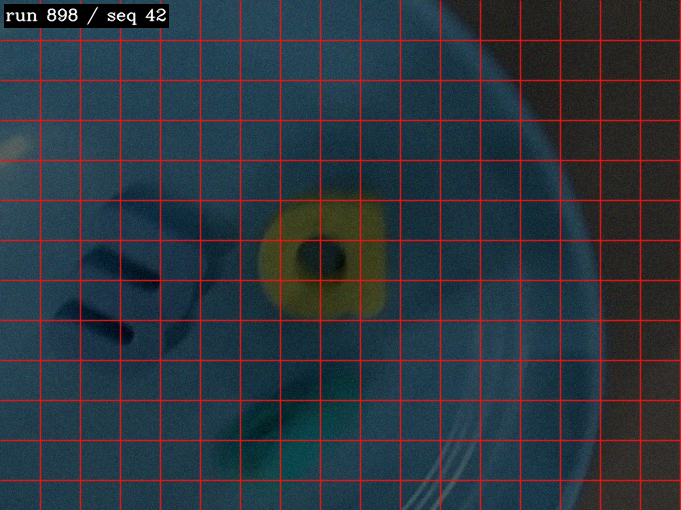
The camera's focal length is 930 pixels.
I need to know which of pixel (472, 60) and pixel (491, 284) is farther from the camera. pixel (491, 284)
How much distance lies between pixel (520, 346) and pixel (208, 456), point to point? around 7.3 centimetres
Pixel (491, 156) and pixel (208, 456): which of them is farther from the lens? pixel (208, 456)
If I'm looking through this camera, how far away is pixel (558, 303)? around 17.5 centimetres
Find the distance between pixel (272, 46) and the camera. around 16.6 centimetres
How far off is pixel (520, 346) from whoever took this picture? around 18.4 centimetres
